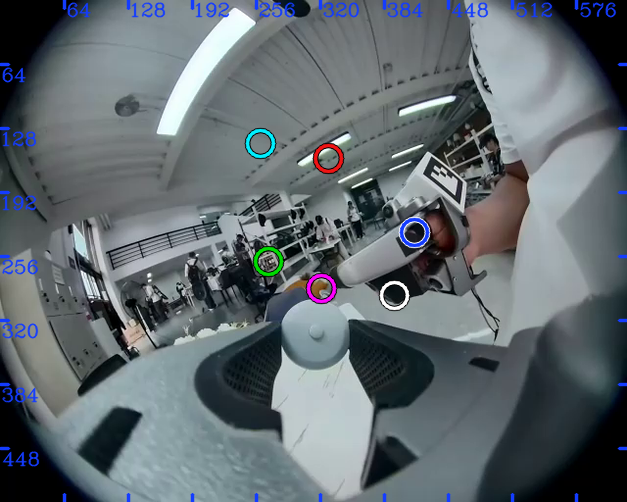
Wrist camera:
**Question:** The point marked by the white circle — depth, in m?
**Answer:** 0.16 m

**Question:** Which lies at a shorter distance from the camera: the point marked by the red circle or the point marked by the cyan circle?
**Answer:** the point marked by the cyan circle

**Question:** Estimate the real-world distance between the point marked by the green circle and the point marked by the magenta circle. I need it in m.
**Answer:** 1.48 m

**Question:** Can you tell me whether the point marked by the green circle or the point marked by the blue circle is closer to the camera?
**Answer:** the point marked by the blue circle

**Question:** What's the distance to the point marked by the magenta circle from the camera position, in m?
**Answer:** 2.44 m

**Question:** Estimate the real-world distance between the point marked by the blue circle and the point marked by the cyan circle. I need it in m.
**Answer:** 2.93 m

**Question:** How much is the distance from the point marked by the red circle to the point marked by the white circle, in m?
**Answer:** 4.67 m

